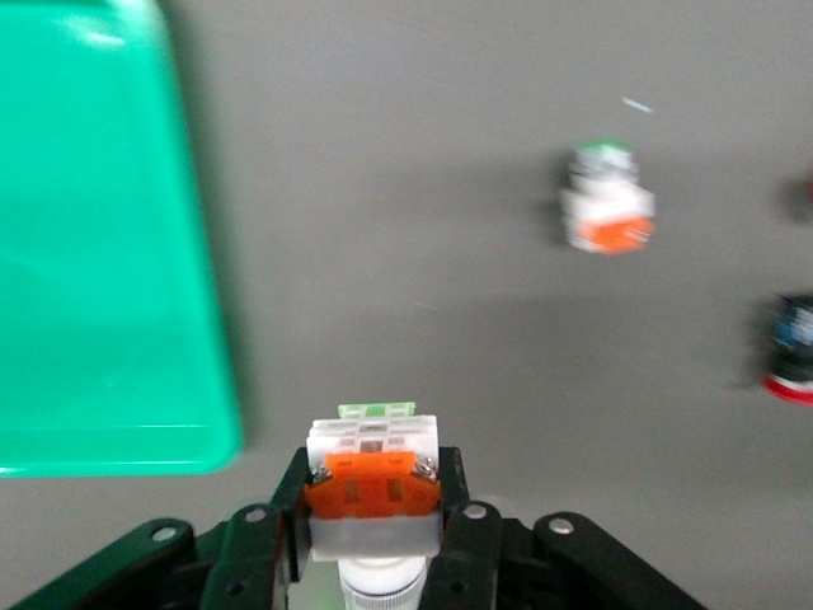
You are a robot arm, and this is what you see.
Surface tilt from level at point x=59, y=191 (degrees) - 1 degree
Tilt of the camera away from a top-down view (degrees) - 26 degrees
